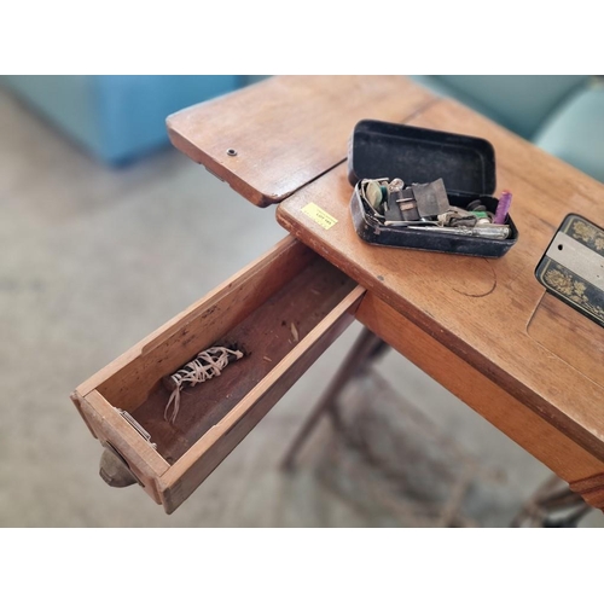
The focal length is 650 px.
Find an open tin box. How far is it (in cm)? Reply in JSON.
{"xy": [422, 168], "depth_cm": 64.7}
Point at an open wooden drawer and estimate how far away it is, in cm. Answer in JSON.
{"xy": [233, 399], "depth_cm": 57.1}
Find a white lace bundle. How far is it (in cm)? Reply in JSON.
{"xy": [198, 373], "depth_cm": 56.3}
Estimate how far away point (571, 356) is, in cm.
53.6
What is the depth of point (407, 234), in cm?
55.8
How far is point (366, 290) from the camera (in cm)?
57.0
